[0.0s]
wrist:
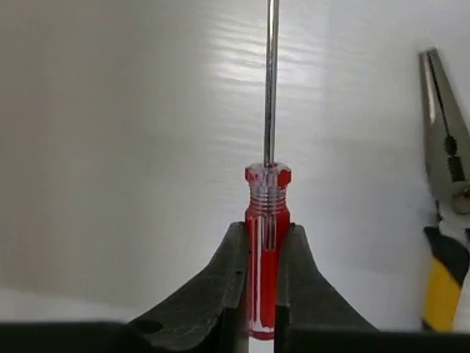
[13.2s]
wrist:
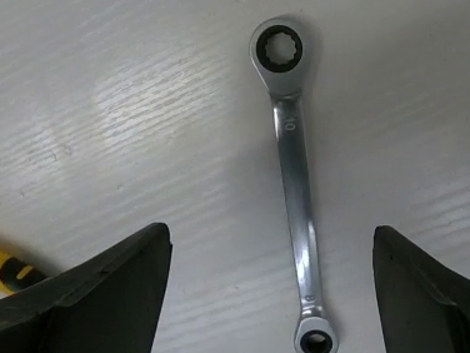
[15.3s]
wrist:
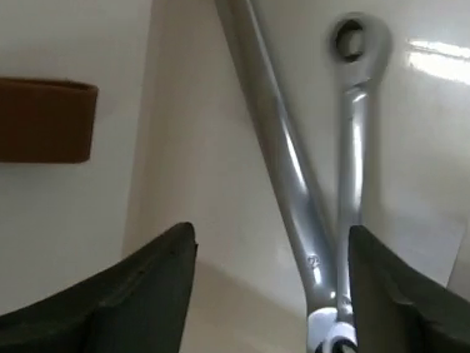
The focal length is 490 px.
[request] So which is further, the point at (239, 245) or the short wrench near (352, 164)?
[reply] The point at (239, 245)
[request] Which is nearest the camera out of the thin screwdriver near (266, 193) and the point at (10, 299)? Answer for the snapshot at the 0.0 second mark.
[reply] The thin screwdriver near (266, 193)
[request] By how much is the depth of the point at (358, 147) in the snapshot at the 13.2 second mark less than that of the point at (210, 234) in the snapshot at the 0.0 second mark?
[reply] 4.5 cm
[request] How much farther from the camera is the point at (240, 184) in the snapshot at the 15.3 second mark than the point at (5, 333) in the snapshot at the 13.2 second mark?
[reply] 16.7 cm
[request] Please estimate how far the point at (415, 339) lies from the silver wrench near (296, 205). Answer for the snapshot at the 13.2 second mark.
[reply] 9.6 cm
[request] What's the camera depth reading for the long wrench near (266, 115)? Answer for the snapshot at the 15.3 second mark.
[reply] 21.4 cm
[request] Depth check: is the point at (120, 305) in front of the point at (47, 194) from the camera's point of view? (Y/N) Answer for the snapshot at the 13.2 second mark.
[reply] Y
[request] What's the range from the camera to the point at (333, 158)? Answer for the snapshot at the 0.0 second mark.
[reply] 20.4 cm
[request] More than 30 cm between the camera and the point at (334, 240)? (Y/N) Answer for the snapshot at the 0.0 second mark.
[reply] N
